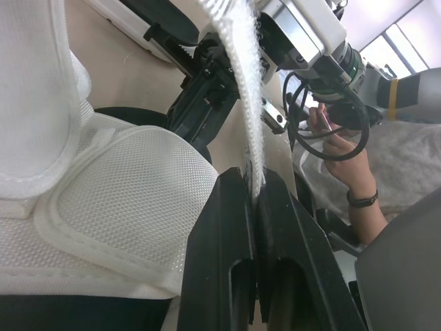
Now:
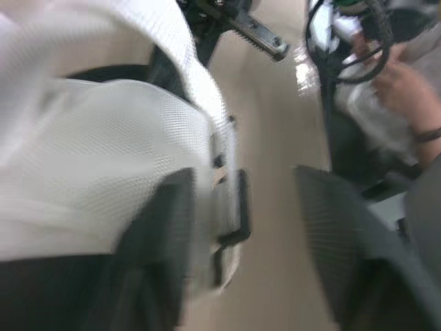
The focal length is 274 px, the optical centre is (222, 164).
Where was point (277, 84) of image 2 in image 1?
hidden
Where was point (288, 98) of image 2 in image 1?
[268, 161]
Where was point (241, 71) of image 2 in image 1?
[232, 133]
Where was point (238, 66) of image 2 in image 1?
[229, 128]
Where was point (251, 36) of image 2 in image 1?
[264, 117]
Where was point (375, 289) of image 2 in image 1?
on the gripper
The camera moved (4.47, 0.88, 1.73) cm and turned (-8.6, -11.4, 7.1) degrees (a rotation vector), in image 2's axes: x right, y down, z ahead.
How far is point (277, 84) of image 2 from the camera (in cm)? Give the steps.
Match in image 1: hidden, so can't triangulate
Depth ≈ 29.5 cm
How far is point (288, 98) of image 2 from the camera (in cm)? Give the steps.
Match in image 1: (268, 161)
Lens distortion: small
Corrected for the turn = (268, 161) rotated by (8.6, 11.4, -7.1) degrees = (324, 108)
Disparity in x = 324 - 288 = 36 px
Pixels from centre = 324 - 222 = 102 px
Depth = (focal length · move right - pixels from centre · move ahead) / disparity = (274 · 4.47 - 102 · 1.73) / 36 = (1224.78 - 176.46) / 36 = 1048.32 / 36 = 29.1 cm
